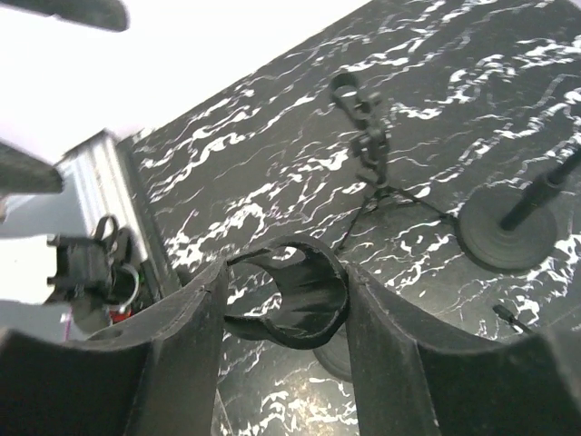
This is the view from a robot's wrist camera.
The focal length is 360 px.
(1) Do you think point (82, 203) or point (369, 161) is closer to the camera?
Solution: point (369, 161)
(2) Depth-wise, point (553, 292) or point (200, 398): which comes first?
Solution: point (200, 398)
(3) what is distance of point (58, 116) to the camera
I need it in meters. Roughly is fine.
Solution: around 0.60 m
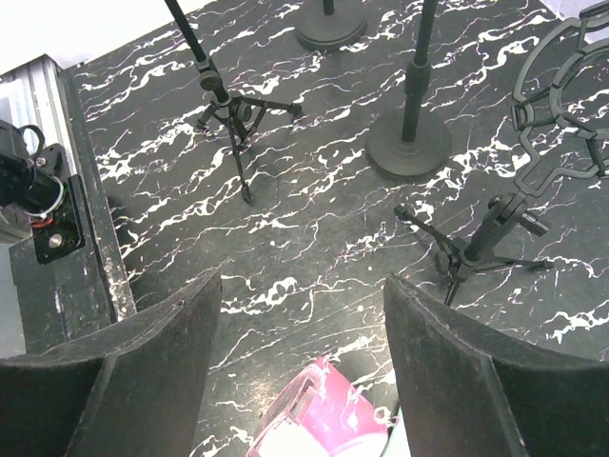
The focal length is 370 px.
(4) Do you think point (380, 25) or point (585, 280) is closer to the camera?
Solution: point (585, 280)
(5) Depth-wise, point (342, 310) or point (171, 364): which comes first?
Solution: point (171, 364)
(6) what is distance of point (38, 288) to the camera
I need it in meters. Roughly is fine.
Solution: around 0.51 m
